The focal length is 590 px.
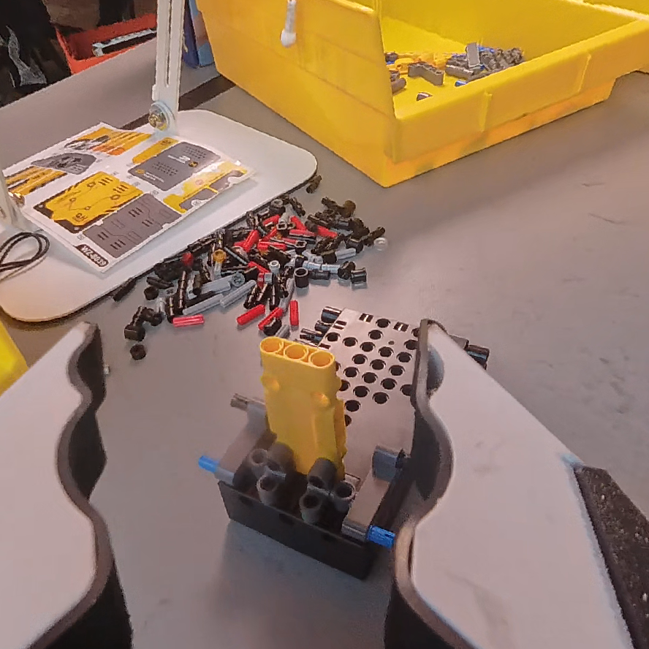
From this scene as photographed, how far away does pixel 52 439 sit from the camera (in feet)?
0.298

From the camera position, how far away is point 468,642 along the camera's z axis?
65 mm

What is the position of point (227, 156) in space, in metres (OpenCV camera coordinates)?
(-0.070, -0.109, 0.413)

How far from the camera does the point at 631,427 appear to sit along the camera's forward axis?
24.1 centimetres

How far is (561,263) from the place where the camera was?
32.2cm

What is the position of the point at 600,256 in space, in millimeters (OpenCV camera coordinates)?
(138, -30, 324)

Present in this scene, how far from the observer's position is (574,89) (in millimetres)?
399

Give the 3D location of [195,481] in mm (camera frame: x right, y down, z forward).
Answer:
(-54, 66, 229)

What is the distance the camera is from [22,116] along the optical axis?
53.2 centimetres

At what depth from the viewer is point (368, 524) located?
0.177 m

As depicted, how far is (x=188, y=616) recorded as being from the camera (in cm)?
18.7

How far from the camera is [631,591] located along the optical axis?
7.3cm
